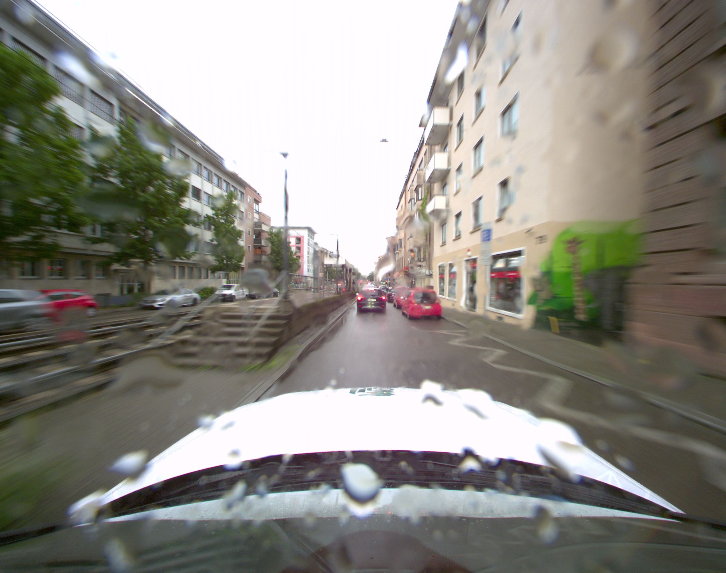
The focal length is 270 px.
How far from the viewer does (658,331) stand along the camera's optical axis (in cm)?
515

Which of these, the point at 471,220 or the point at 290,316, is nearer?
the point at 290,316

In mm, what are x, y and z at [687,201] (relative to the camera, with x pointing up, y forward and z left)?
(1440, 4732, -5557)

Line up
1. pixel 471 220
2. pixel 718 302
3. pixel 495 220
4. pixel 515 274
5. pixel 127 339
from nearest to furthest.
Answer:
pixel 718 302
pixel 127 339
pixel 515 274
pixel 495 220
pixel 471 220

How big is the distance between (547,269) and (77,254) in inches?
1148

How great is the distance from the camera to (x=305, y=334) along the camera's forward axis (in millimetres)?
8127

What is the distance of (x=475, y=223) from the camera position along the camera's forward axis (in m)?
15.0

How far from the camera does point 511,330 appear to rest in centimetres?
915

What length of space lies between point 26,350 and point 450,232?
19378mm

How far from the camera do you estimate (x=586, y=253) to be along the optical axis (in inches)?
337

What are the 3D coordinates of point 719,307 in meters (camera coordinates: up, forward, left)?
(-0.34, 4.24, -5.48)

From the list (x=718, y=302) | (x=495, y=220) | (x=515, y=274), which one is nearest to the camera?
(x=718, y=302)

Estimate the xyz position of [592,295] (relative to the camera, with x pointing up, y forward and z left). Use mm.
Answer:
(-344, 8632, -7123)

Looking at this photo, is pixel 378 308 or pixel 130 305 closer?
pixel 378 308

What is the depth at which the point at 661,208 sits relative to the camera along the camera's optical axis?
206 inches

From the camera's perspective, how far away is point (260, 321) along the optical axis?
21.2 feet

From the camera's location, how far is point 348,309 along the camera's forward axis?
59.4 feet

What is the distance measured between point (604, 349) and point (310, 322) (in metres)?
8.25

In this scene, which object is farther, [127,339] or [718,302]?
[127,339]

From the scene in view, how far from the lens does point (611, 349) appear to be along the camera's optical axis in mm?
6347

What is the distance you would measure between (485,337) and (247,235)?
45.6 m

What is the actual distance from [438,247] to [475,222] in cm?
732

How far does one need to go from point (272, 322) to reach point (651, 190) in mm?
8401
